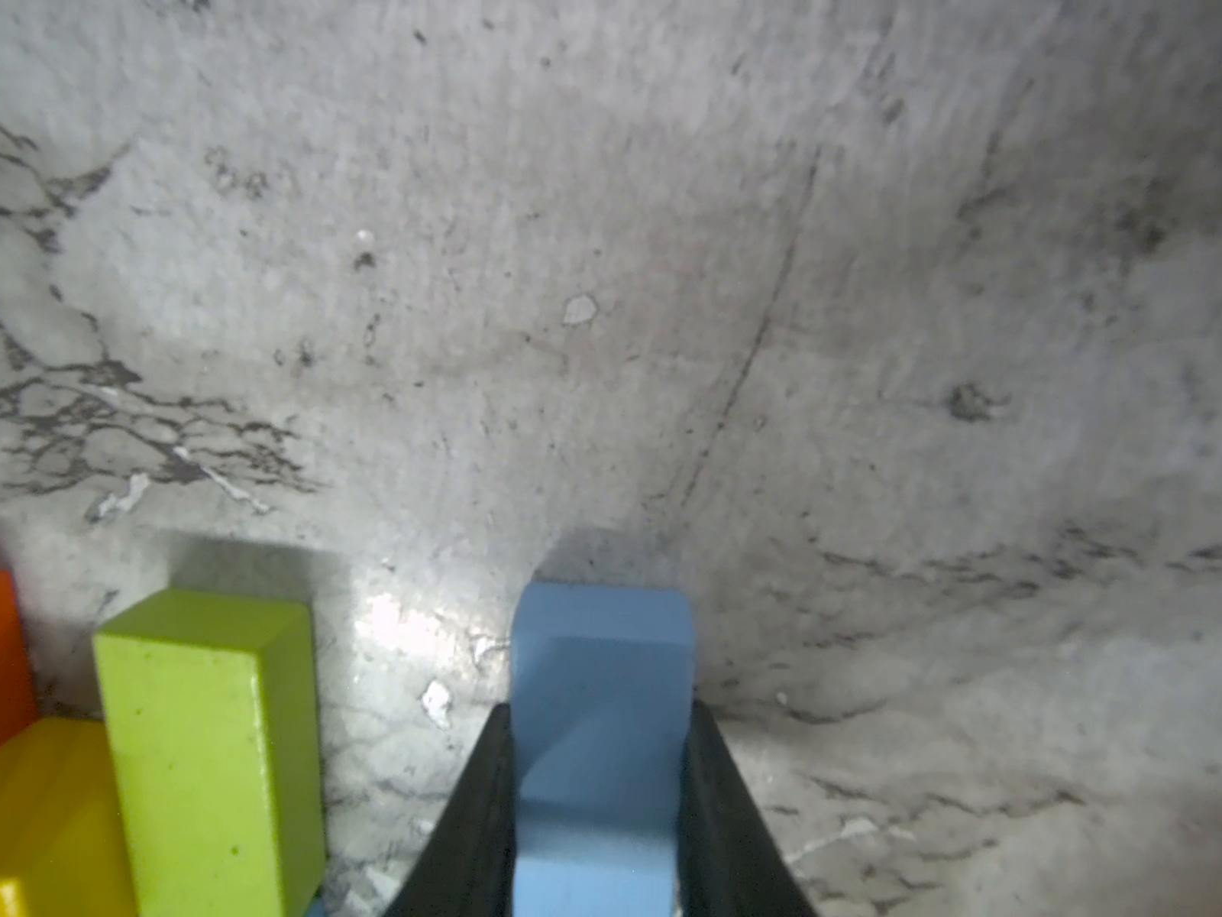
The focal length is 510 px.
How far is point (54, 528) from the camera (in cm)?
9.8
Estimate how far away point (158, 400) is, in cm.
9.1
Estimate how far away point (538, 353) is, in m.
0.084
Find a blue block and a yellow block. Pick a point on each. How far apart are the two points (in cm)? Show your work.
Blue block: pixel (600, 641), depth ≈ 7.9 cm
Yellow block: pixel (10, 845), depth ≈ 8.3 cm
Offset in the image plane ≈ 10.1 cm
Depth offset = 8.3 − 7.9 = 0.4 cm
Straight-line distance = √(offset in the image plane² + depth offset²) = √(10.1² + 0.4²) = 10.1 cm
